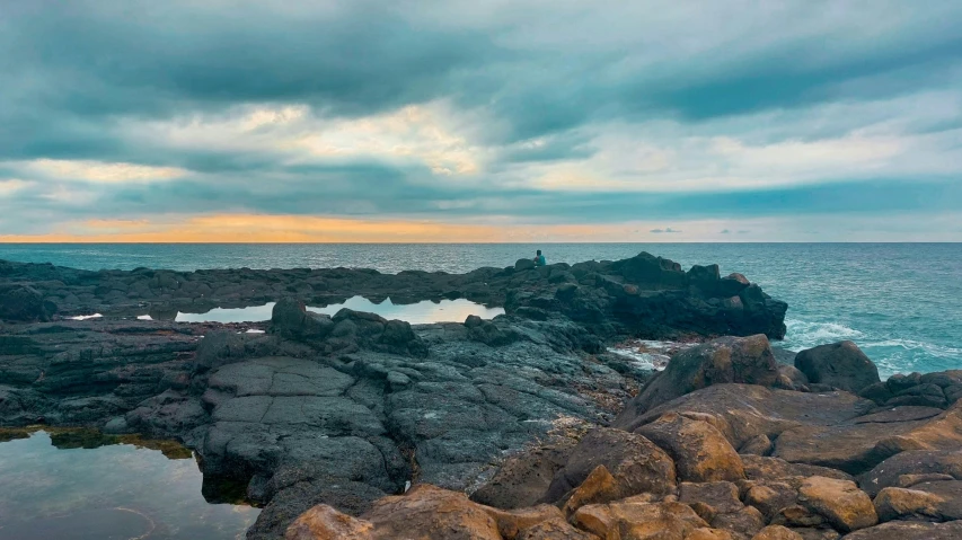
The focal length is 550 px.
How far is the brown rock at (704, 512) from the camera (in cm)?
611.7
